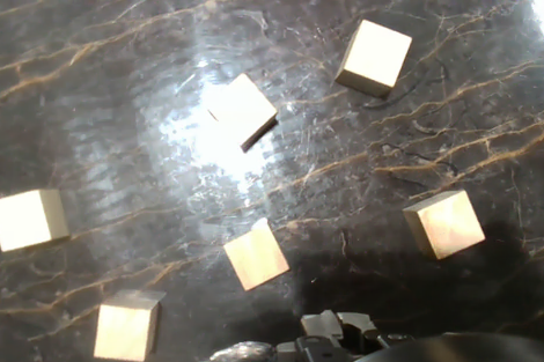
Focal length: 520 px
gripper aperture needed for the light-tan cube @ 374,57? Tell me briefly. I'd put it at 0.032 metres.
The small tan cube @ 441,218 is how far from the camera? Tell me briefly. 0.300 metres, roughly.
